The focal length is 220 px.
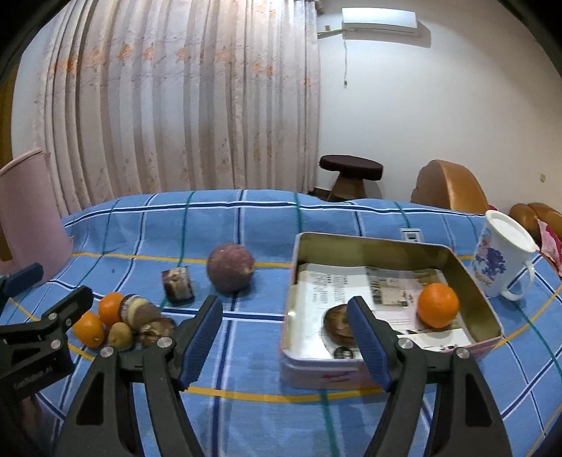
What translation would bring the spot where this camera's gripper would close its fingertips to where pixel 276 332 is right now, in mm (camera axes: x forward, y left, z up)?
(51, 7, -44)

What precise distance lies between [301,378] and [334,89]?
8.449 feet

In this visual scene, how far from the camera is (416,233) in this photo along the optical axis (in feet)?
0.854

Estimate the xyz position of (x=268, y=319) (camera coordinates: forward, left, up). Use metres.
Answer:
(0.193, 0.014, -0.072)

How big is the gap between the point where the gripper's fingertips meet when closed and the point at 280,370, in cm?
6.7

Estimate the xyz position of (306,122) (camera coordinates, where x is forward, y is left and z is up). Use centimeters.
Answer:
(196.5, -24.1, 122.7)

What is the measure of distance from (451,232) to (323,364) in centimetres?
29.5

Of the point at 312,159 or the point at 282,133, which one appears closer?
the point at 282,133

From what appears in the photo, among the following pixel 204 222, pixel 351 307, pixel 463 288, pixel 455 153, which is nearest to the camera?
pixel 351 307

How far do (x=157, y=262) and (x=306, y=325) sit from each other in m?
0.203

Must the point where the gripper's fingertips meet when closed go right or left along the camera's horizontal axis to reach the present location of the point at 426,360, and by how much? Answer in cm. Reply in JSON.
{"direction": "right", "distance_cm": 5.1}

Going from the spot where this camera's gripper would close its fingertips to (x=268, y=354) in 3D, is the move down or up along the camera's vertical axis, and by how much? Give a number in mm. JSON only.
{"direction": "down", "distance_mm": 56}

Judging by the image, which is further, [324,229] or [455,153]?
[455,153]

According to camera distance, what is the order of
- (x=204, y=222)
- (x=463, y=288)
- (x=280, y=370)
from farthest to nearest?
1. (x=204, y=222)
2. (x=463, y=288)
3. (x=280, y=370)

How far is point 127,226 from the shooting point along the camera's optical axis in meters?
0.271

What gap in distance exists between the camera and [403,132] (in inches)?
70.89

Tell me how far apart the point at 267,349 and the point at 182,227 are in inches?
7.75

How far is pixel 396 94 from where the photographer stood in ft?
5.331

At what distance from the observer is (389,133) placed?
1886 millimetres

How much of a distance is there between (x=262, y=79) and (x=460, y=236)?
1627 mm

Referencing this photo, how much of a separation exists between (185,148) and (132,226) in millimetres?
936

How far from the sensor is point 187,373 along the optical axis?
0.061 m

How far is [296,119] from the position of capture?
1.762 metres

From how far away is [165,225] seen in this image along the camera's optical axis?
0.894 ft

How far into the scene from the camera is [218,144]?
45.61 inches

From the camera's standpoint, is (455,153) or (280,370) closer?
(280,370)

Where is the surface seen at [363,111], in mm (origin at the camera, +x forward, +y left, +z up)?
(1898, -864, 1399)
